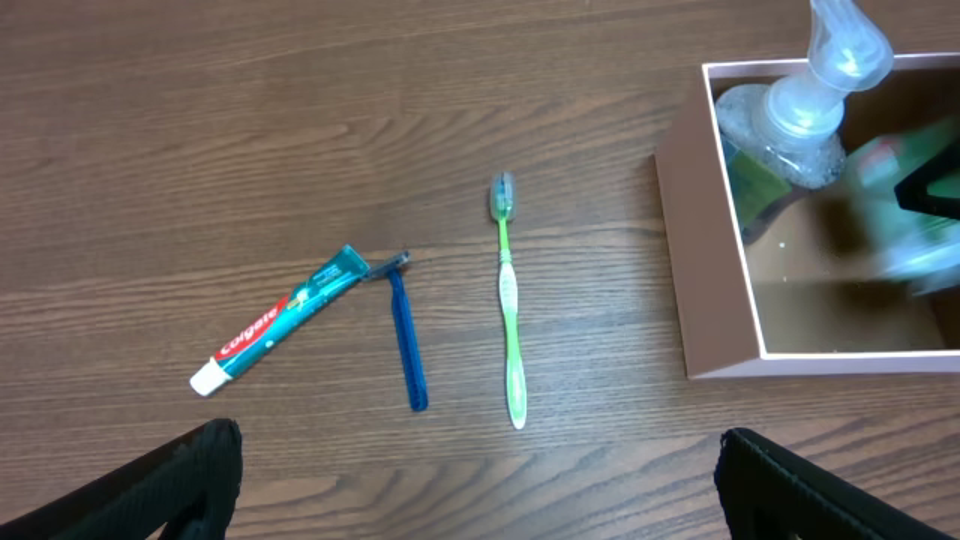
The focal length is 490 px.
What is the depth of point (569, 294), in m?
0.36
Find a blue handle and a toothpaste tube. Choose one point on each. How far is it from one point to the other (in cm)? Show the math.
Blue handle: pixel (401, 302), depth ≈ 36.1 cm
Toothpaste tube: pixel (345, 269), depth ≈ 37.2 cm
Offset across the image ≈ 5.0 cm
Depth offset = 37.2 - 36.1 = 1.1 cm
Total distance = √(offset across the image² + depth offset²) = √(5.0² + 1.1²) = 5.1 cm
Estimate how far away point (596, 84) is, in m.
0.42
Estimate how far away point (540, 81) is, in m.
0.43
